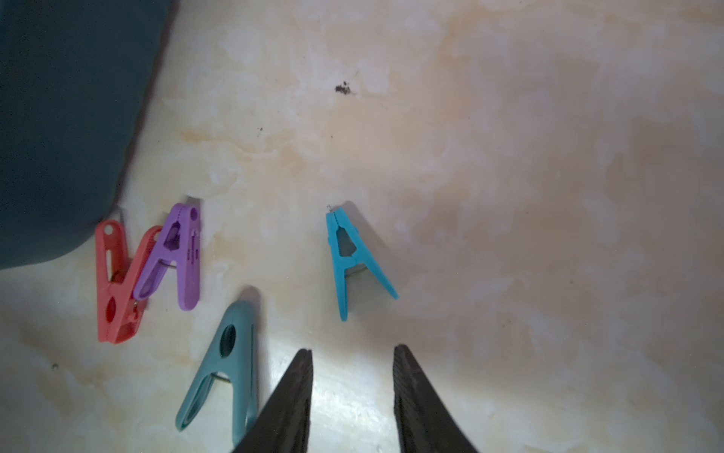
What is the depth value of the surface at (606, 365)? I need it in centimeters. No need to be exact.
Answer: 12 cm.
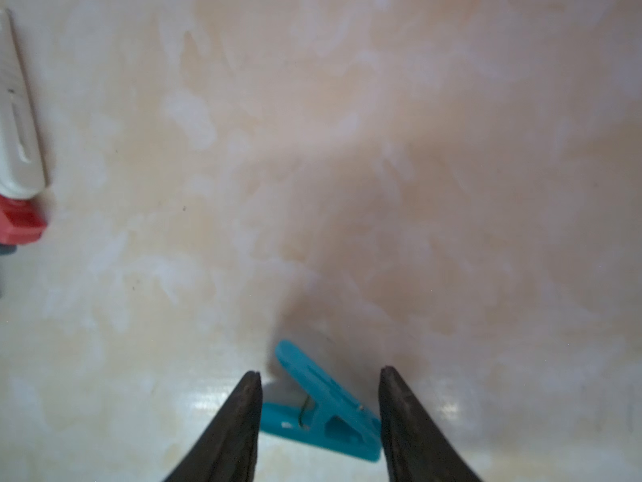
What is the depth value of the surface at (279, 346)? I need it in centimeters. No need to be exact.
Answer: 10 cm.
